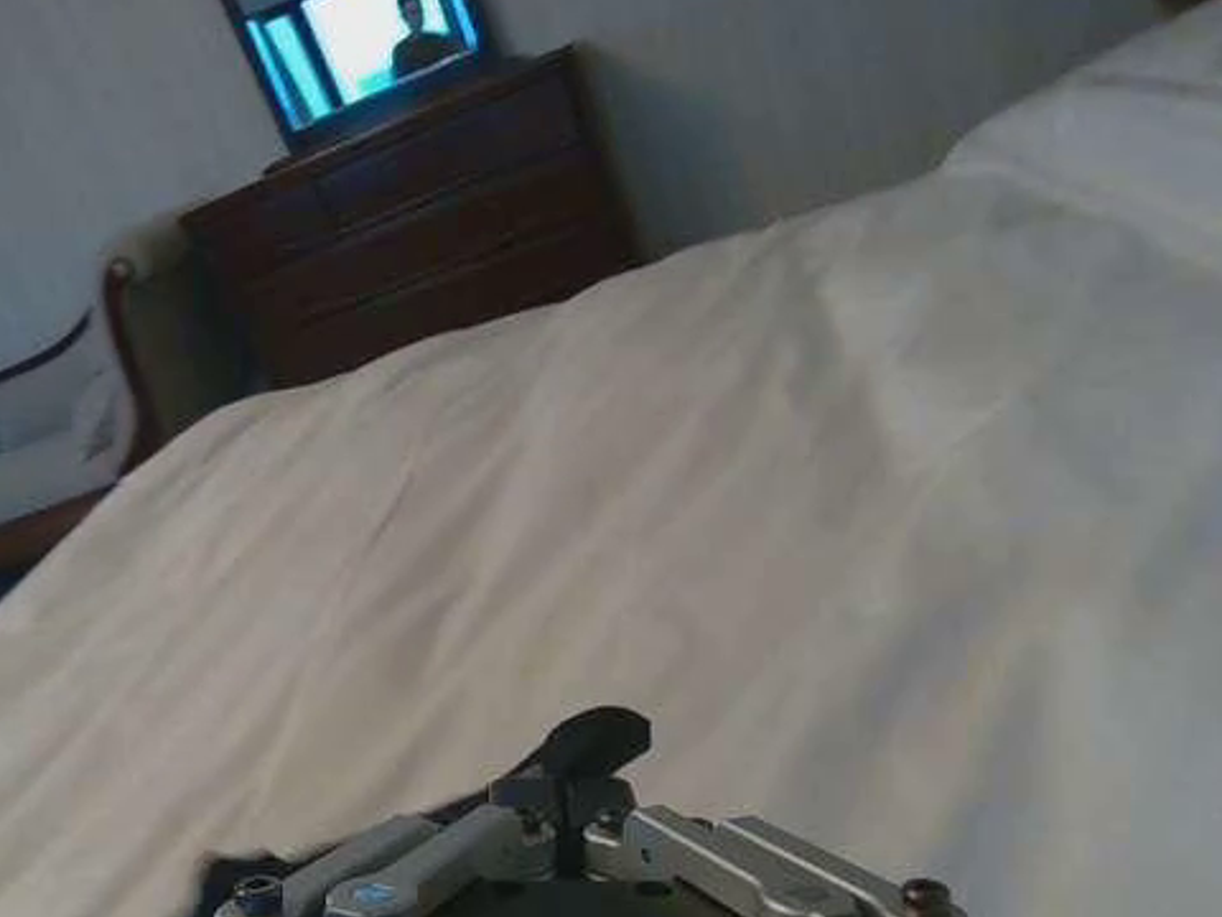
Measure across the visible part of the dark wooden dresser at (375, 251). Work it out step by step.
Physical size ~ 110.9 cm
Edge pixels: (233, 313), (602, 153)
Size in the image = sqrt((602 - 233)**2 + (313 - 153)**2) = 402 px
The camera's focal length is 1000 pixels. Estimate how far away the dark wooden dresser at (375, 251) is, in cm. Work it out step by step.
Depth = focal length * physical size / size in the image = 1000 * 110.9 / 402 = 275.9 cm
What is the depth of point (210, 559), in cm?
89.8
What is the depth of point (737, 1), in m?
2.760
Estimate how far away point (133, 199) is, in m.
3.193
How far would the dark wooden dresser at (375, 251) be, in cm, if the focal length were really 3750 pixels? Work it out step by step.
Depth = focal length * physical size / size in the image = 3750 * 110.9 / 402 = 1034.5 cm
